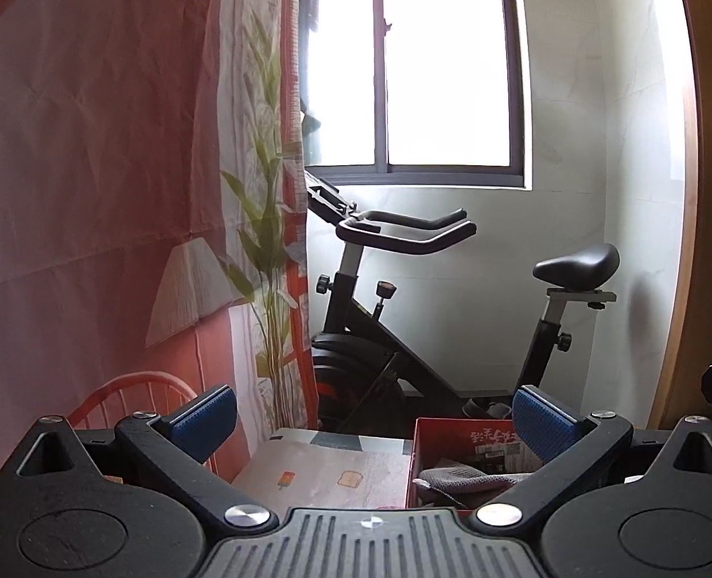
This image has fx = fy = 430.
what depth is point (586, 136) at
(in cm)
~120.9 cm

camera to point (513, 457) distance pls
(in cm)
~66.9 cm

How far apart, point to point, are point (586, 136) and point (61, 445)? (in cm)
~150.3 cm

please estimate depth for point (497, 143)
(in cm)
~143.4 cm

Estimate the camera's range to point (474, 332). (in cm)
~144.1 cm

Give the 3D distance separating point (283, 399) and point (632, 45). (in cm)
~135.1 cm

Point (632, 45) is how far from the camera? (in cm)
~89.0 cm

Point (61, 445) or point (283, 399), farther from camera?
point (283, 399)

